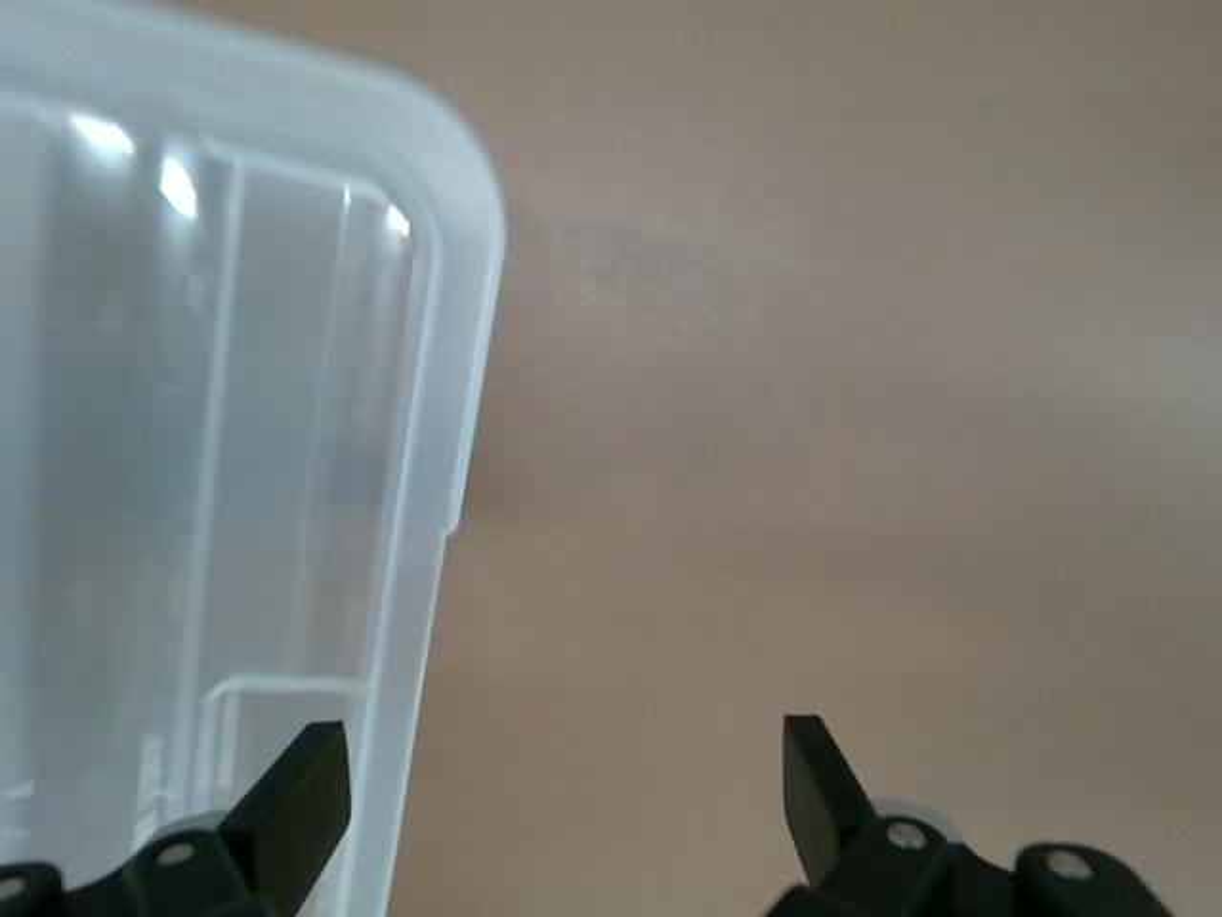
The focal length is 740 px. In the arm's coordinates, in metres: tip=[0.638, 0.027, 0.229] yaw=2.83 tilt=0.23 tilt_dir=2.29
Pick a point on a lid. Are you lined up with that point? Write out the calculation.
Lid: at (252, 228)
Spot straight below the gripper: (502, 476)
Error right in the picture ≈ -0.106 m
Error up in the picture ≈ 0.123 m
Picture right, in the arm's axes = (cos(yaw), sin(yaw)) = (cos(2.83), sin(2.83)) = (-0.952, 0.307)
Picture up, in the arm's axes = (-sin(yaw), cos(yaw)) = (-0.307, -0.952)
Move = error right × picture right + error up × picture up = -0.106 × (-0.952, 0.307) + 0.123 × (-0.307, -0.952) = (0.063, -0.150) m
New position = tip + move = (0.638, 0.027) + (0.063, -0.150) = (0.701, -0.123) m
Length of the move = √(0.063² + (-0.150)²) = 0.163 m
Lined up (within 0.02 m)? 0.163 ≥ 0.02, so no
